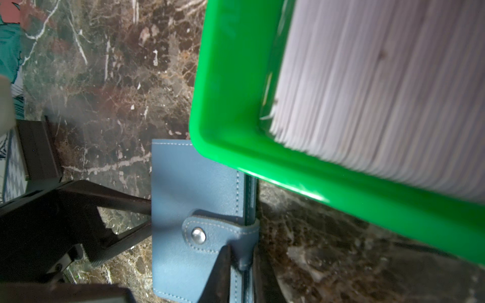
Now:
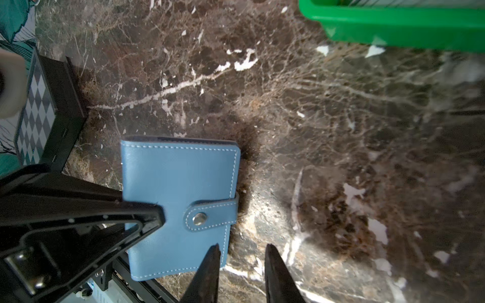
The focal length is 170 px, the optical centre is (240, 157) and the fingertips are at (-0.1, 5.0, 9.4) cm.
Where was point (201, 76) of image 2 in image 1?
[149, 154]
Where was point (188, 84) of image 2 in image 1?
[139, 159]
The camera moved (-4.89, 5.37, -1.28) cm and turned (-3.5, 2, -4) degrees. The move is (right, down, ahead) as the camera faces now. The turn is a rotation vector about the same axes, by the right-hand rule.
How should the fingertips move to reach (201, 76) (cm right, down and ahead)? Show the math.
Same point in image 1: (149, 154)
Lens distortion: small, but non-square pixels can throw off triangulation
Estimated depth ≈ 16.1 cm
Right of the camera ≈ -3.7 cm
Down from the camera ≈ -7.1 cm
From the fingertips = (right, down, depth) − fingertips = (-3.7, -7.1, 16.1) − (-0.1, 5.0, 9.4) = (-3.6, -12.1, 6.7) cm
Between the fingers? no
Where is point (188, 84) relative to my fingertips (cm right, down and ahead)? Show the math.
Same point in image 1: (139, 159)
Lens distortion: small, but non-square pixels can throw off triangulation
Estimated depth ≈ 16.9 cm
Right of the camera ≈ -5.2 cm
Down from the camera ≈ -6.8 cm
From the fingertips = (right, down, depth) − fingertips = (-5.2, -6.8, 16.9) − (-0.1, 5.0, 9.4) = (-5.1, -11.8, 7.5) cm
Between the fingers? no
